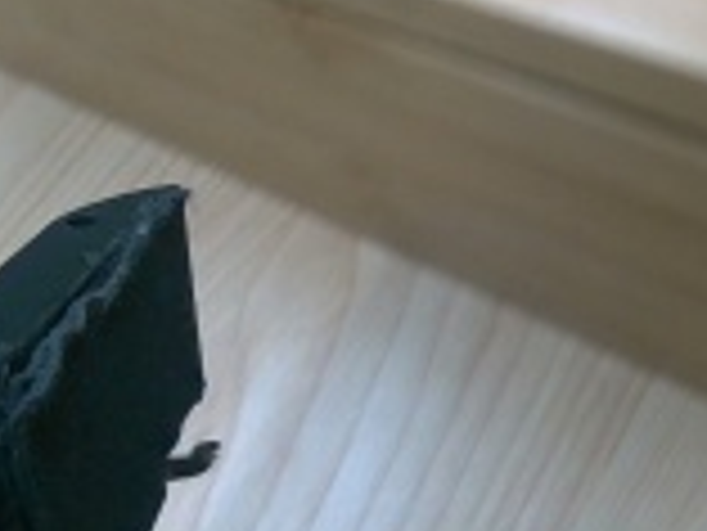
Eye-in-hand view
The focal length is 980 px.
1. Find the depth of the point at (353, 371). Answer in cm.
19.8 centimetres
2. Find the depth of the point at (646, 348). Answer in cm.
17.0 centimetres
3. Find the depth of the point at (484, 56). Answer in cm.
12.5 centimetres
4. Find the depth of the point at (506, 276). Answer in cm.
18.2 centimetres
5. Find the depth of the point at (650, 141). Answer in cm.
11.7 centimetres
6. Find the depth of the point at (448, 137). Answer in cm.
14.9 centimetres
